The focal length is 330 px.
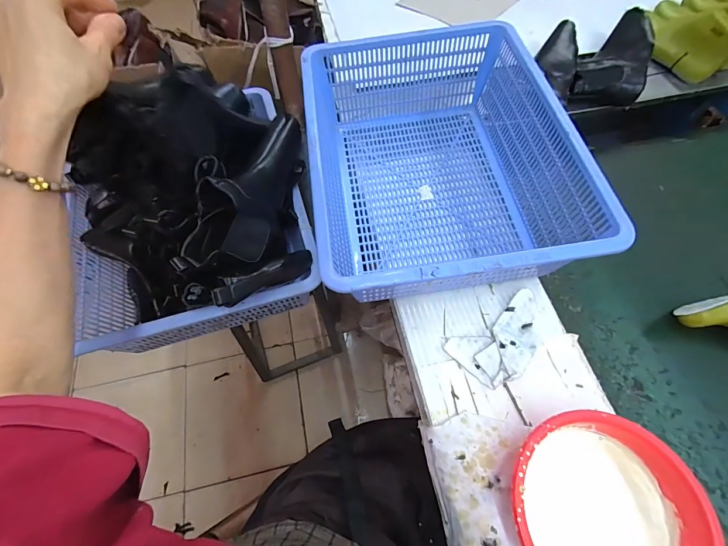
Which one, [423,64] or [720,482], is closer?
[720,482]

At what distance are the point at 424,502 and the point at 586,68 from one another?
0.900 metres

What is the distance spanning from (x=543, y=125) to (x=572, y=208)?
0.469 feet

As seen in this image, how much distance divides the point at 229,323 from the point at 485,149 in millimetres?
573

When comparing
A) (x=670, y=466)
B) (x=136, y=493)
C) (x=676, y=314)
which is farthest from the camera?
(x=676, y=314)

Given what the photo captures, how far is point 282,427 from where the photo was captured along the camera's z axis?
1133 mm

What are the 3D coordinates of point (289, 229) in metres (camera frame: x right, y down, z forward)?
(-0.115, -0.067, 0.509)

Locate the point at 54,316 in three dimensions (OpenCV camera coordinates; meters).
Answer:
(-0.255, 0.036, 0.271)

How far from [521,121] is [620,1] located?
0.748m

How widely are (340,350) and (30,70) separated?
110.3 cm

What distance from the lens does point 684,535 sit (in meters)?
0.342

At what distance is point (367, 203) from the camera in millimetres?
604

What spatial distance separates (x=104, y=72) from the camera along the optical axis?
28.2 centimetres

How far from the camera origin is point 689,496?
343 mm

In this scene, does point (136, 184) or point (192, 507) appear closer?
point (136, 184)

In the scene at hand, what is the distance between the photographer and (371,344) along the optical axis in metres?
1.281

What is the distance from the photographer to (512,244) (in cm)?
54.8

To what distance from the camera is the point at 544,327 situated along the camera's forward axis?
484 millimetres

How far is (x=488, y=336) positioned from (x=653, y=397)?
0.850 ft

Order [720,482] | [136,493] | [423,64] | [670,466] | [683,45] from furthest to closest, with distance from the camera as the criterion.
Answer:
[683,45], [423,64], [720,482], [670,466], [136,493]

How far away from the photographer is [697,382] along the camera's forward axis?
48.7cm

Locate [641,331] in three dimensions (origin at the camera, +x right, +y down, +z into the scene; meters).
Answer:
(0.443, 0.094, 0.526)

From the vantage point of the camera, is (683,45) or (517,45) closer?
(517,45)
